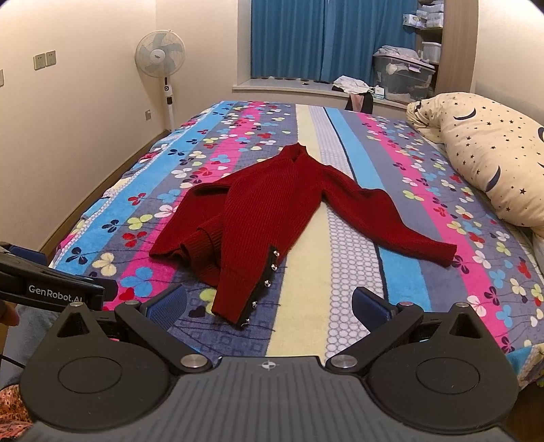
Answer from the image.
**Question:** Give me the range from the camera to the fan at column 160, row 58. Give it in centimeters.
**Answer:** 162.6 cm

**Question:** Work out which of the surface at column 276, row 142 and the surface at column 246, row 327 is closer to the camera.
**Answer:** The surface at column 246, row 327

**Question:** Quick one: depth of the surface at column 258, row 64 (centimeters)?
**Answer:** 248.4 cm

